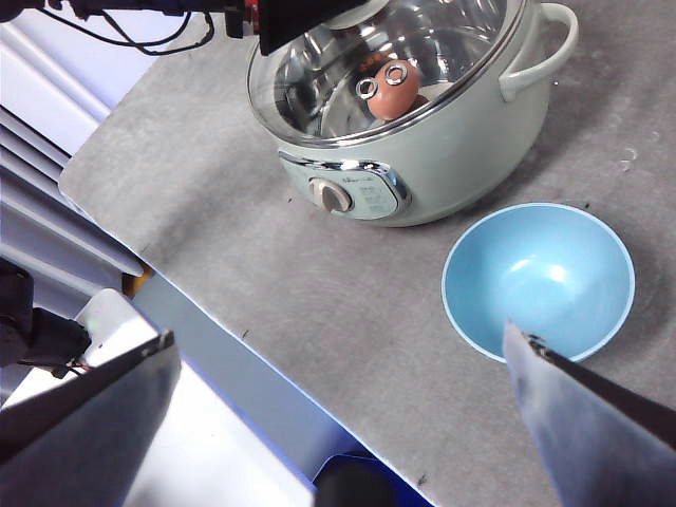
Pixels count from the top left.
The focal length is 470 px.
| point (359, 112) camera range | 19 inches |
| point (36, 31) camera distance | 46 inches |
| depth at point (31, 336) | 19 inches |
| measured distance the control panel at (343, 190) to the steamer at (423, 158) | 3 inches |
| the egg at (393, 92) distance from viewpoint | 17 inches |
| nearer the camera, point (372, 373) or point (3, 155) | point (372, 373) |
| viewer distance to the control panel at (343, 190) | 15 inches |
